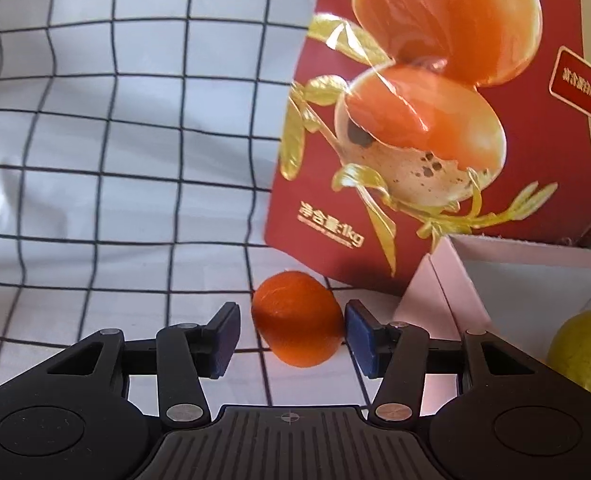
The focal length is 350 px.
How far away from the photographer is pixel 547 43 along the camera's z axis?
11.4 cm

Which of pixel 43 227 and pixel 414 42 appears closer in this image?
pixel 414 42

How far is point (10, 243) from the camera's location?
0.499 ft

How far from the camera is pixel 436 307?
15.6 centimetres

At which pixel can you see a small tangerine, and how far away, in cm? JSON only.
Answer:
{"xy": [297, 318], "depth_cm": 13.5}

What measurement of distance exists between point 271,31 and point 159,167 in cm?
10.8

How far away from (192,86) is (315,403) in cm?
19.7

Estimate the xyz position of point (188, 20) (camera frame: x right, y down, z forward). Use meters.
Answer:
(-0.064, -0.132, 0.177)

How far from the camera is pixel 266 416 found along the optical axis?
6.1 centimetres

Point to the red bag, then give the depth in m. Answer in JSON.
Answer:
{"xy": [454, 77], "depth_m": 0.134}

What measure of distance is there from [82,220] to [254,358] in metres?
0.121

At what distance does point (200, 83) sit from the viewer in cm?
20.5

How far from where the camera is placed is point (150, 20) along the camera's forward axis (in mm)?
171

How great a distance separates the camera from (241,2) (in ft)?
0.578

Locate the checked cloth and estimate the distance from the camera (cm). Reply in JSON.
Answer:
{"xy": [51, 149], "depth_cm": 16.0}

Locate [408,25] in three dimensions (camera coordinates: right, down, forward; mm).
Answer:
(50, -92, 128)

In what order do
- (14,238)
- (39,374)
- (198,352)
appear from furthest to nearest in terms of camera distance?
(14,238)
(198,352)
(39,374)

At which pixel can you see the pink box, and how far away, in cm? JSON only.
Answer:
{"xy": [440, 286], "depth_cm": 15.6}

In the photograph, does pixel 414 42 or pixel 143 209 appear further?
pixel 143 209

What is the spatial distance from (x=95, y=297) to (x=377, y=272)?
0.535ft

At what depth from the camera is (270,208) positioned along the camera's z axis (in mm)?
214
